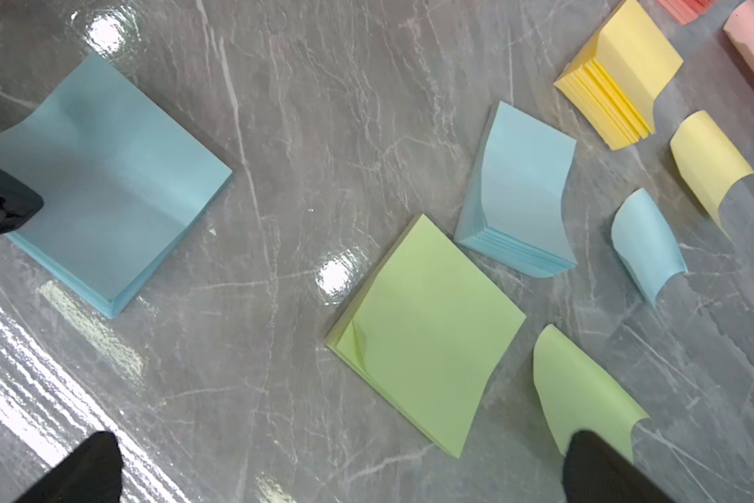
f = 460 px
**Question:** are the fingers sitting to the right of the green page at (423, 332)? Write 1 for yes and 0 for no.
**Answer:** 0

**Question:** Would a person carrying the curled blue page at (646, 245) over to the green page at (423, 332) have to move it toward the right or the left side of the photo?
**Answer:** left

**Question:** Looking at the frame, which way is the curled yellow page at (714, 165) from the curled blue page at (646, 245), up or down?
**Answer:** up

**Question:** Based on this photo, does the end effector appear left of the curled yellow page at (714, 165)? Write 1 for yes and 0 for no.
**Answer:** 1

